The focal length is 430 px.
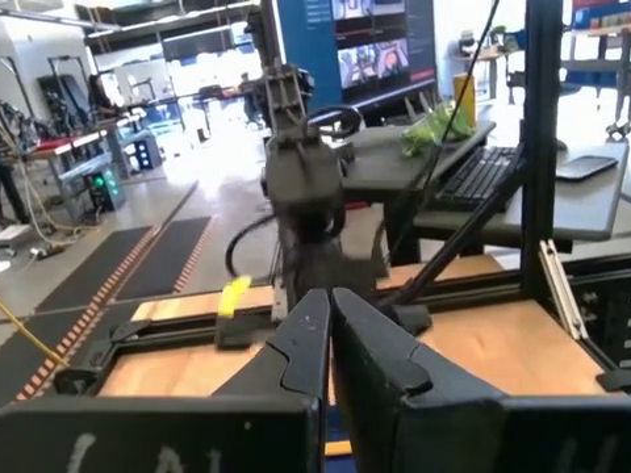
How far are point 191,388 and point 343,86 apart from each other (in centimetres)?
79.9

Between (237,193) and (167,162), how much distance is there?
6.847 ft

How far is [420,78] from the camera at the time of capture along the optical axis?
1344 mm

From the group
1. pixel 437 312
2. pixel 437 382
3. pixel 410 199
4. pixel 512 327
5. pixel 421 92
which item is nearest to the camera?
pixel 437 382

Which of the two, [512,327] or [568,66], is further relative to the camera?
[568,66]

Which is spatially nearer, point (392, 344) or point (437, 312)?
point (392, 344)

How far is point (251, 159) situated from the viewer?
5673 millimetres

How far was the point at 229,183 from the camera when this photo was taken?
16.105 feet

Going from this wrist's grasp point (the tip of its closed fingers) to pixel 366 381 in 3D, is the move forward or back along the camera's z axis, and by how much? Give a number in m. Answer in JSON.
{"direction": "back", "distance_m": 0.035}

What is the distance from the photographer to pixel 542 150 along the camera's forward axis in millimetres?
622

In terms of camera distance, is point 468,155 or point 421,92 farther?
point 421,92

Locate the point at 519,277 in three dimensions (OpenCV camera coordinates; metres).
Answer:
(0.354, 0.072, 0.758)

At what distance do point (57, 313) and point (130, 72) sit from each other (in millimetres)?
3616

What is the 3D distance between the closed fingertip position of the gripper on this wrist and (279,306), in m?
0.676

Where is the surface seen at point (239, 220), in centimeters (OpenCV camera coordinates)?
(-67.7, -14.6, 375.9)

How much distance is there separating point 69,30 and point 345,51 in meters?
5.501

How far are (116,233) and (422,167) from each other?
3.625 m

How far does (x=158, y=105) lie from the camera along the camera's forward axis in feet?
17.611

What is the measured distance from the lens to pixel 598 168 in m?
1.004

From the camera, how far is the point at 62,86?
4693 millimetres

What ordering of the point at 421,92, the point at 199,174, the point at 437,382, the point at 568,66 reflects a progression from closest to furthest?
the point at 437,382, the point at 421,92, the point at 568,66, the point at 199,174

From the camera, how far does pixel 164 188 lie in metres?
5.116

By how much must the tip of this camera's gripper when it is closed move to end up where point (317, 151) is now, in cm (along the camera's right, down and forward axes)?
(-0.2, -8.8, 23.3)

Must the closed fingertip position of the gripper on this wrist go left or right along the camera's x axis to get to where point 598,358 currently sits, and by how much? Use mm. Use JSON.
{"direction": "right", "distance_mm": 373}

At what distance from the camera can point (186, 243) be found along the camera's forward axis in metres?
3.445

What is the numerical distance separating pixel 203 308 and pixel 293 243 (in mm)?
521

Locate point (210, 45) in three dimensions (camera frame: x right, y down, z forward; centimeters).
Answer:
(-130.4, -237.7, 521.9)
